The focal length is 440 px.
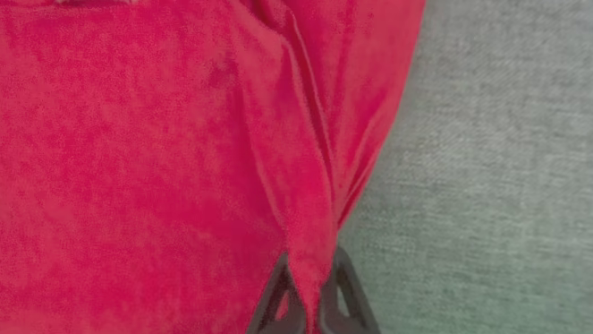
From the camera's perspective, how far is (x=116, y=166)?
0.114 meters

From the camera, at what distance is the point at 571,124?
0.101 metres

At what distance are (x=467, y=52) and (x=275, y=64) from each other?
0.046 meters

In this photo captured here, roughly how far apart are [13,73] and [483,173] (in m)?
0.124

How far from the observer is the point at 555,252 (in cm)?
9.9

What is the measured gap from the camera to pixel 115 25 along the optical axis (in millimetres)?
117

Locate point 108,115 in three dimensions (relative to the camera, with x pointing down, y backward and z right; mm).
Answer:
(-13, -115, -49)

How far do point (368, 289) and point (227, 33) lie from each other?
71 millimetres

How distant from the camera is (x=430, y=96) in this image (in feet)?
0.347

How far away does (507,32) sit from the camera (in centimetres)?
10.5

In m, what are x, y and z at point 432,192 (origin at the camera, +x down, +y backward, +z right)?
(0.006, -0.103, 0.032)

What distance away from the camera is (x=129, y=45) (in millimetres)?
116

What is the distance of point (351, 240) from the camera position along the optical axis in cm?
10.5

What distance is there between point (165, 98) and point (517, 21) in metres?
0.088

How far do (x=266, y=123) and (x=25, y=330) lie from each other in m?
0.084

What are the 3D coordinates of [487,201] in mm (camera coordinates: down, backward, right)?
(8, -102, 44)

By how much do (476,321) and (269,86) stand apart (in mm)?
73

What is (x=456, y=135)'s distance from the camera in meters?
0.104
